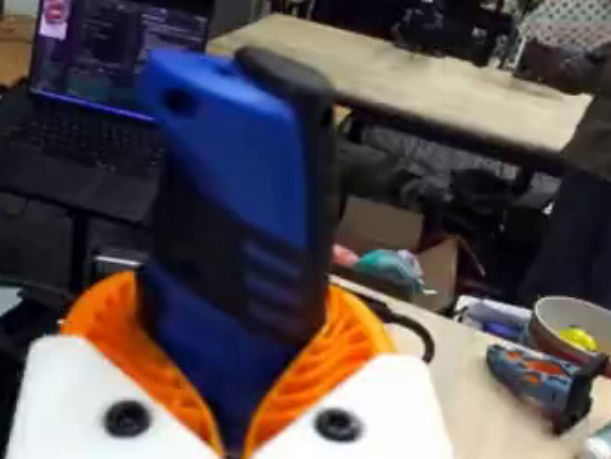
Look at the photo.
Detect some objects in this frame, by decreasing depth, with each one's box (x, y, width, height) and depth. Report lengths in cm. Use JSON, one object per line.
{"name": "cardboard box", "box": [336, 196, 123, 116], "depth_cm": 124.1}
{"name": "yellow ball", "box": [558, 327, 40, 26], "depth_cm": 89.1}
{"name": "blue and orange toy", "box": [486, 345, 123, 90], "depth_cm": 72.7}

